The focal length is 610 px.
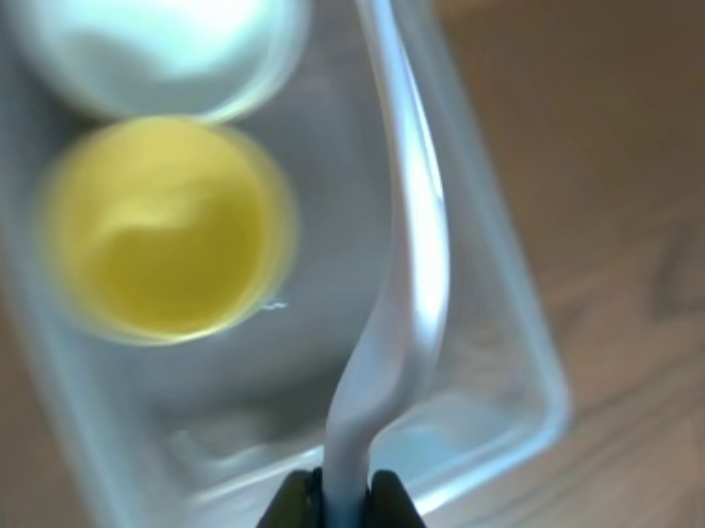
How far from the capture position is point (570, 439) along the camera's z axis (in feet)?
1.177

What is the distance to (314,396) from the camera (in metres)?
0.331

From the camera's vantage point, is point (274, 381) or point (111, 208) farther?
point (274, 381)

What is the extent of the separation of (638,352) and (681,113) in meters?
0.157

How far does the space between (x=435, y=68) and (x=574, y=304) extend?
0.535 ft

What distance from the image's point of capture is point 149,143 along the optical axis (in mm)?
205

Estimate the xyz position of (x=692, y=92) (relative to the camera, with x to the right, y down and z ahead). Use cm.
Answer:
(21.9, -11.0, 40.0)

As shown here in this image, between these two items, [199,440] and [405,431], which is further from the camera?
[405,431]

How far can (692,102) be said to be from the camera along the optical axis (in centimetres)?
40.0

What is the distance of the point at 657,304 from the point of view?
380mm

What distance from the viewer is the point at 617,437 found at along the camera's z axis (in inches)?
14.38

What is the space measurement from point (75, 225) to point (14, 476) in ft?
0.579

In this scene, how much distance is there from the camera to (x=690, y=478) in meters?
0.373

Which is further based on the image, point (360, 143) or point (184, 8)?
point (360, 143)

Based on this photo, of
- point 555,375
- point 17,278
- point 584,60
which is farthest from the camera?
point 584,60

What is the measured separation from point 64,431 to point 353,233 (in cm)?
18.5

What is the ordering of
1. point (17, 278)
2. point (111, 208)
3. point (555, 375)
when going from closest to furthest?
1. point (111, 208)
2. point (17, 278)
3. point (555, 375)

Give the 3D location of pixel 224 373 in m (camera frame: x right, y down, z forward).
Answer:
(-0.069, 0.059, 0.322)

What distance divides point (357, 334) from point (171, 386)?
104 mm

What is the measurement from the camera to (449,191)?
0.358 meters

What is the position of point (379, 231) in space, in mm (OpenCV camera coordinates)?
(15, -18, 347)

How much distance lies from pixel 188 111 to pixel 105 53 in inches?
1.70

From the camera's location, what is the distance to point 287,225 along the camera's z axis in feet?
1.107
